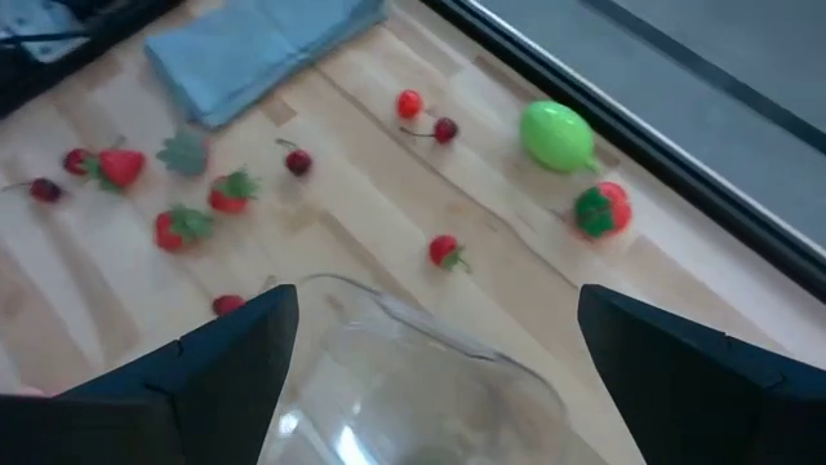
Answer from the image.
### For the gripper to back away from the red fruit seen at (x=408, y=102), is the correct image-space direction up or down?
down

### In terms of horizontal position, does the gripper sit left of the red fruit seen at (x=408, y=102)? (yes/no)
no

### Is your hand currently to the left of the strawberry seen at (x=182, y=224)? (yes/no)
no

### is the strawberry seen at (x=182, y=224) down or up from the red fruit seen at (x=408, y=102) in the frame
down

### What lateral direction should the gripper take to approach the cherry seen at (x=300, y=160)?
left

